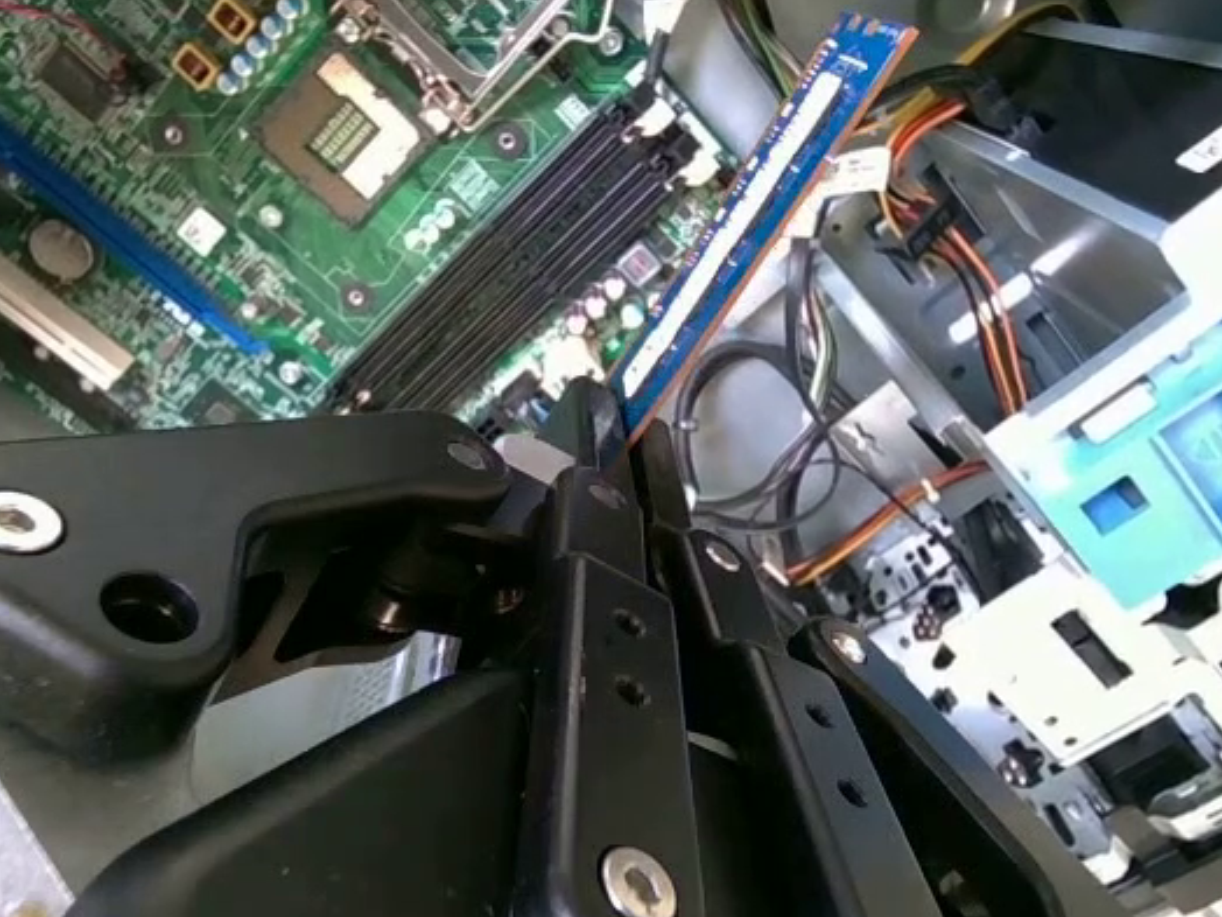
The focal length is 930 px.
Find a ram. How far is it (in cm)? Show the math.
Pixel: (756, 218)
Edges: (625, 404), (880, 21)
Size in the image = √((880 − 625)² + (404 − 21)²) = 460 px
Physical size ≈ 7.0 cm
Distance from the camera = focal length × physical size ÷ size in the image = 930 × 7.0 ÷ 460 = 14.2 cm
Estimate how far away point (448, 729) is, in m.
0.078
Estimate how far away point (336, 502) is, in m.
0.092
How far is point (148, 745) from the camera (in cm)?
6.8
